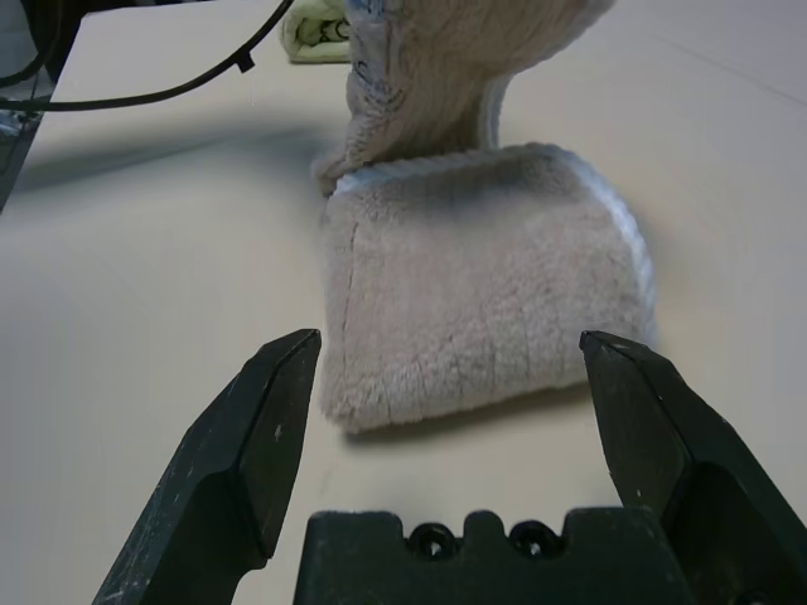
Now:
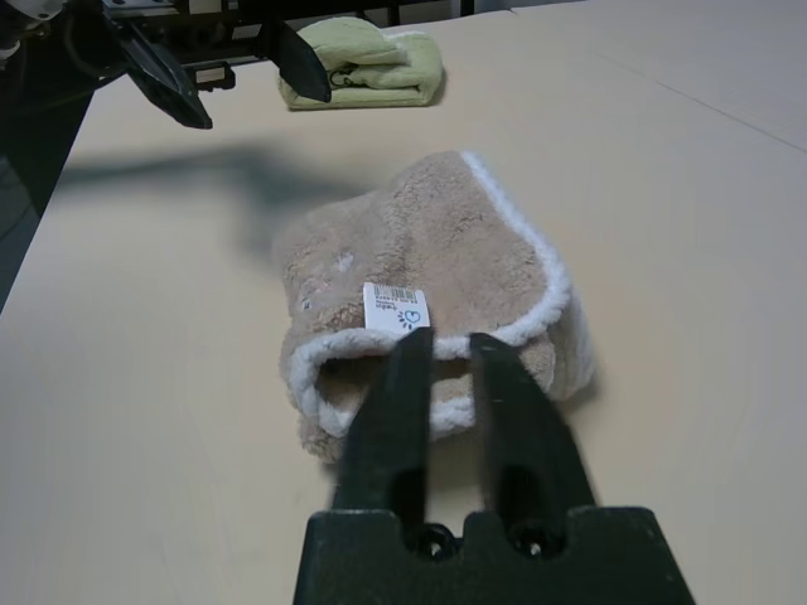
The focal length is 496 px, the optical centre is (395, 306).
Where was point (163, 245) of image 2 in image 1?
[155, 198]
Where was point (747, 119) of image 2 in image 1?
[769, 84]
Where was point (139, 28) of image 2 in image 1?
out of view
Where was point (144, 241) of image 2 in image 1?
[134, 193]
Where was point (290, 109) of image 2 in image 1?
[292, 62]
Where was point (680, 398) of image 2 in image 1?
[723, 367]
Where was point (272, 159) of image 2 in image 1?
[272, 111]
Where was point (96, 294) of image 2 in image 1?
[82, 248]
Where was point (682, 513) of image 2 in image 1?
hidden
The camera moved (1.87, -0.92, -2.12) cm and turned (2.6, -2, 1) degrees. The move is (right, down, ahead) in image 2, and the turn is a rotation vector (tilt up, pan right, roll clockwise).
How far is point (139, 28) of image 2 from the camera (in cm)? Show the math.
In image 1: out of view, so can't triangulate
Depth ≈ 26.1 cm
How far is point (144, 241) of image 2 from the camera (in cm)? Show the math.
In image 1: (134, 193)
Lens distortion: small
With the camera's turn undone = (134, 193) rotated by (-2.6, 2, -1) degrees = (156, 222)
Shift in y = 222 − 241 = -19 px
Pixels from centre = 222 − 306 = -84 px
Depth = (focal length × move down − pixels from centre × move ahead) ÷ shift = (496 × (-0.92) − (-84) × (-2.12)) ÷ (-19) = (-456.32 − 178.08) ÷ (-19) = -634.4 ÷ (-19) = 33.4 cm
